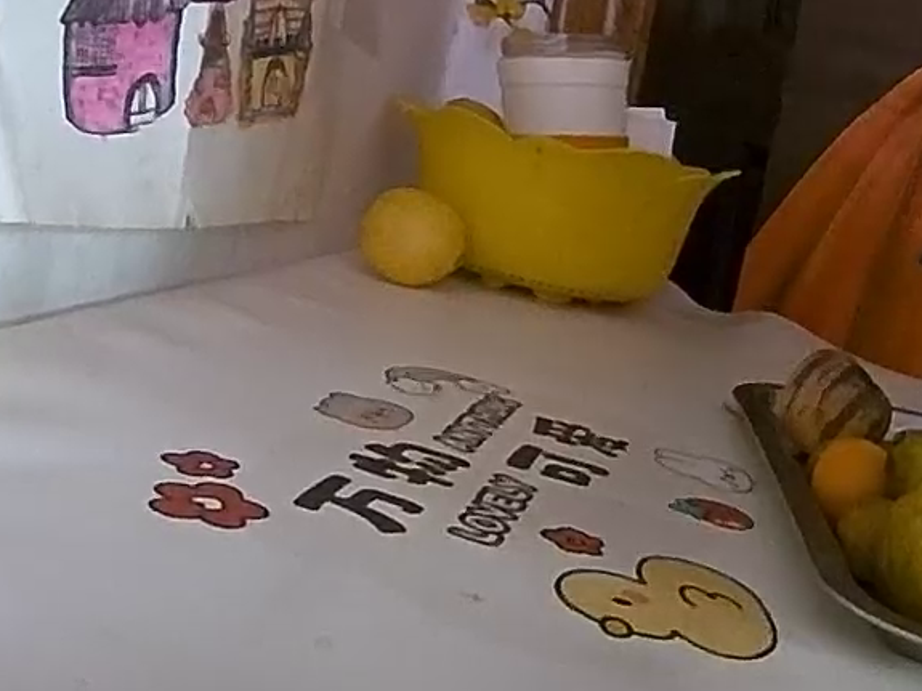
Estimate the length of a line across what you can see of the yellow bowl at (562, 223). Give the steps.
Actual span: about 17.0 cm
Edge pixels: (418, 177), (681, 250)
Apparent span = sqrt((681 - 418)^2 + (250 - 177)^2) = 273 px
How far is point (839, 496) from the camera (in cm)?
38.2
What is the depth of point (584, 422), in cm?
46.9
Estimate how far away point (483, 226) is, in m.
0.687
